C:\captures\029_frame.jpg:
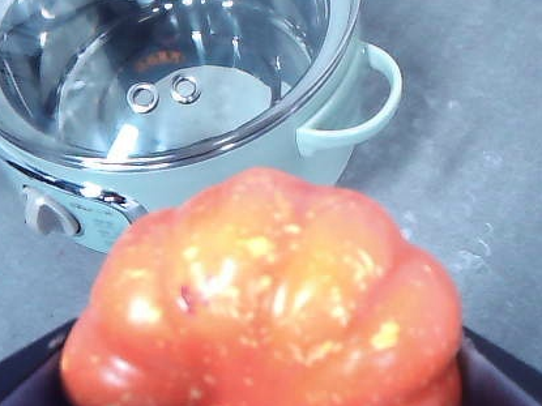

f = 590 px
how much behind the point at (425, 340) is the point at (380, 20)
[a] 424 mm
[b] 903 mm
[a] 424 mm

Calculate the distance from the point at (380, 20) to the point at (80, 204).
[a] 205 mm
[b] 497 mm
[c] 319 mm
[c] 319 mm

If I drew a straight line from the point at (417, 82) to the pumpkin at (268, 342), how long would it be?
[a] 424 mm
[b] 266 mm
[a] 424 mm

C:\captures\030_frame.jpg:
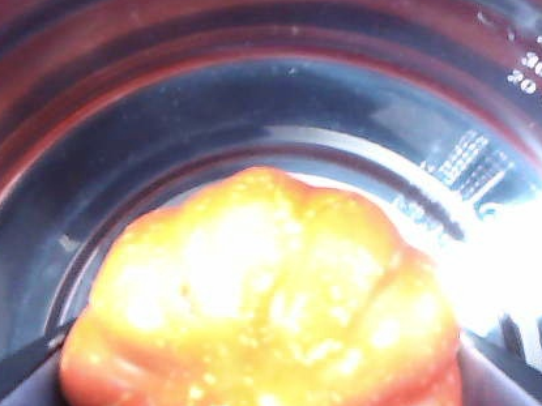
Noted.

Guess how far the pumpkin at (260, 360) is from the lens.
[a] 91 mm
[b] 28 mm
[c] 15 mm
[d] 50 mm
[a] 91 mm

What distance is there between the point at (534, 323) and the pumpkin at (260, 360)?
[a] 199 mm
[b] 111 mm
[b] 111 mm

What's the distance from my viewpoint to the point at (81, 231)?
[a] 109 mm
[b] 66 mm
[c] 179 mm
[c] 179 mm

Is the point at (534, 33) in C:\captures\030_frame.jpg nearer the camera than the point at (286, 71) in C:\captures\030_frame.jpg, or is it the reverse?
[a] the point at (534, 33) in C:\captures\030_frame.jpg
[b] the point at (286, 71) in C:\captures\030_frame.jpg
[a] the point at (534, 33) in C:\captures\030_frame.jpg

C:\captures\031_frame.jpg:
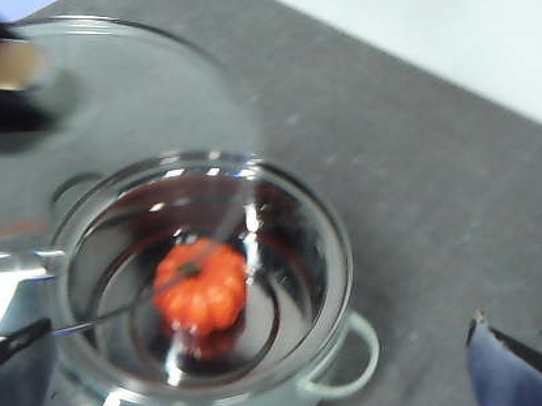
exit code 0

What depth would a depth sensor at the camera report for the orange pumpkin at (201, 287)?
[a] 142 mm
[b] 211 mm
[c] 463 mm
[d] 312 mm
[c] 463 mm

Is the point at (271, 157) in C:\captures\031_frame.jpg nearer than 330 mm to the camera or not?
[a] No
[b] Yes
[a] No

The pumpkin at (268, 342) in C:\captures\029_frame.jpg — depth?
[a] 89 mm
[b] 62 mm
[a] 89 mm

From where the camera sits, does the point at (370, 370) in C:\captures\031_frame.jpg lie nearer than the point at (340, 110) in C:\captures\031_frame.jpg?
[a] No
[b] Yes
[b] Yes

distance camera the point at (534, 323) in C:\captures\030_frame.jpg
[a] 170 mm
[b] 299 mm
[a] 170 mm

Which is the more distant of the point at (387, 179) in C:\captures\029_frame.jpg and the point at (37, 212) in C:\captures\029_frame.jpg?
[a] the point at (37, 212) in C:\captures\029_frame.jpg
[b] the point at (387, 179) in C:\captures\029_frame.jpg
[b] the point at (387, 179) in C:\captures\029_frame.jpg

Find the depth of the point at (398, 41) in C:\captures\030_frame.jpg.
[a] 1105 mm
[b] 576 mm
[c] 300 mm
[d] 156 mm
[d] 156 mm

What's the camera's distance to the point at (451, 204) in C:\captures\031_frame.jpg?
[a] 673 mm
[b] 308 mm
[a] 673 mm

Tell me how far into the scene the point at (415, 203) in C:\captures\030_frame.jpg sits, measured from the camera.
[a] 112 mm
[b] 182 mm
[b] 182 mm

